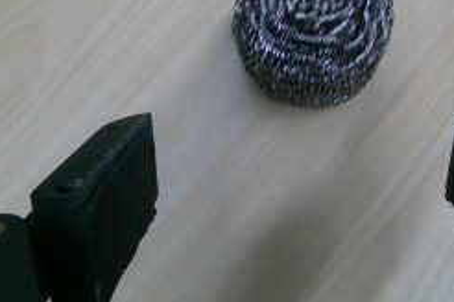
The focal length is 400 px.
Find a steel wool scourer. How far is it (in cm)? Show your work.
Location: (314, 21)
Endpoints: (231, 24), (392, 24)
Apparent size = 392 − 231 = 161 px
Physical size ≈ 5.6 cm
Depth = focal length × physical size ÷ apparent size = 400 × 5.6 ÷ 161 = 13.9 cm
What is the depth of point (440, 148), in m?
0.15
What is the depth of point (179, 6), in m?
0.18
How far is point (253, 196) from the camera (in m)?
0.15
